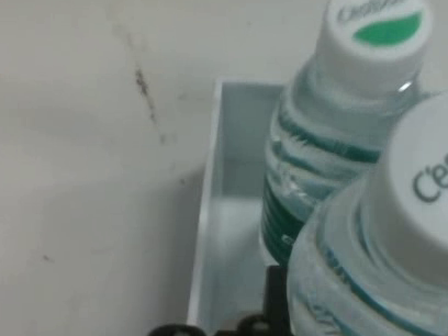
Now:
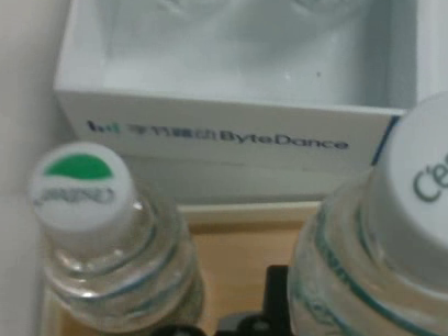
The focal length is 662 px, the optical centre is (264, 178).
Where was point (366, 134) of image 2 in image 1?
out of view
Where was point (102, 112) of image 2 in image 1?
out of view
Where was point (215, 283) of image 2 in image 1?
out of view
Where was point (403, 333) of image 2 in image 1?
moved
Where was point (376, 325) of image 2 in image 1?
moved
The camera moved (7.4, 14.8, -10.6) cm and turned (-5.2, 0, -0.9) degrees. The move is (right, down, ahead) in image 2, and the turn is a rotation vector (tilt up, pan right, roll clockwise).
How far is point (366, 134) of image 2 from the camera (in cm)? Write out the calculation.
Match in image 1: out of view, so can't triangulate
Depth ≈ 36.7 cm
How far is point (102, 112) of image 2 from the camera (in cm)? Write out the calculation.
Match in image 1: out of view, so can't triangulate
Depth ≈ 36.7 cm
